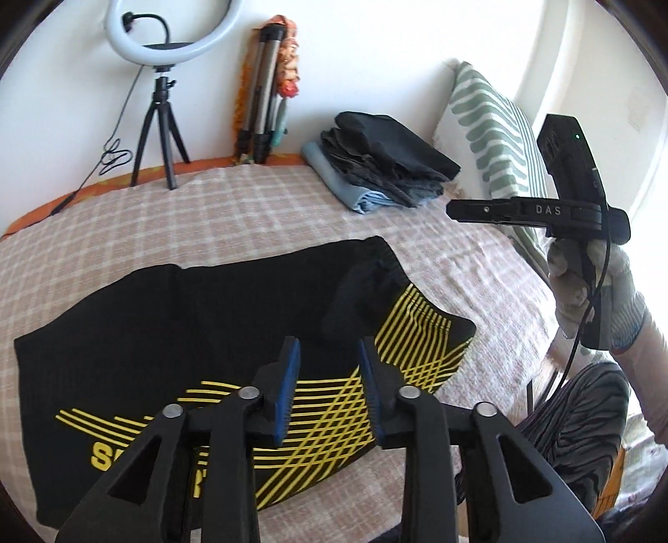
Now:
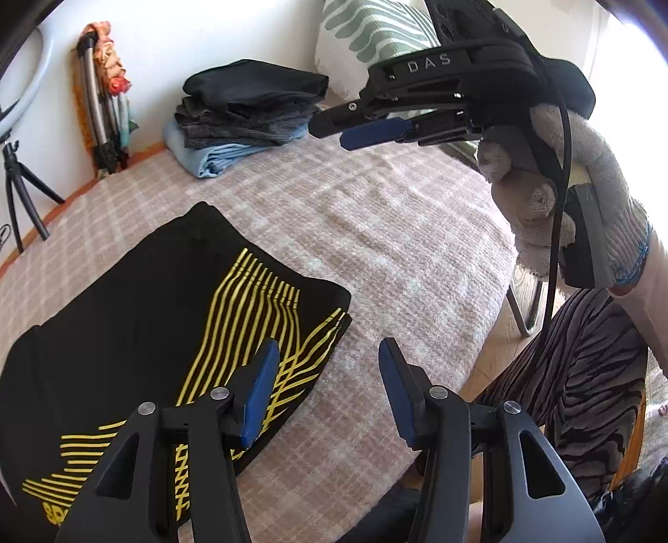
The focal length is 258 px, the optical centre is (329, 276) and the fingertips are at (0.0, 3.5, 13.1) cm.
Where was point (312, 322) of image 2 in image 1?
[454, 343]
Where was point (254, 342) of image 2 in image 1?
[414, 347]
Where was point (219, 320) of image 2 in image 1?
[392, 327]
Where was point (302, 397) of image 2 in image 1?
[438, 386]
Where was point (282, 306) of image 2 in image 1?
[436, 328]
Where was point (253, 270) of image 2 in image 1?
[417, 300]
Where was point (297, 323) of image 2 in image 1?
[445, 341]
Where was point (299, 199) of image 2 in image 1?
[428, 258]
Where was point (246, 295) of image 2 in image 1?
[412, 314]
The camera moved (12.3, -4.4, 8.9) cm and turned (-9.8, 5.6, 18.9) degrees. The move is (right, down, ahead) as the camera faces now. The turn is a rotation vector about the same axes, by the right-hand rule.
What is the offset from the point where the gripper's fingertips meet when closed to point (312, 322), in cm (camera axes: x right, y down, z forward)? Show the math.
Match in image 1: (454, 343)
Lens distortion: too large to triangulate
Estimated depth ≈ 16.4 cm
Right of the camera = (x − centre x) × depth / focal length = (312 − 329) × 16.4 / 258 = -1.1 cm
Down from the camera = (y − centre y) × depth / focal length = (322 − 276) × 16.4 / 258 = 2.9 cm
Offset = (right, down, depth) − fingertips = (-1.1, 2.9, 16.4) − (0.0, 3.5, 13.1) = (-1.1, -0.6, 3.3) cm
Would the fingertips close on that exact spot? no
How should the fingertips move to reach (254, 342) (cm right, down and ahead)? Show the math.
Match in image 1: (414, 347)
Lens distortion: too large to triangulate
Estimated depth ≈ 16.4 cm
Right of the camera ≈ -5.0 cm
Down from the camera ≈ 4.4 cm
Offset = (right, down, depth) − fingertips = (-5.0, 4.4, 16.4) − (0.0, 3.5, 13.1) = (-5.0, 0.9, 3.3) cm
Would the fingertips close on that exact spot? no
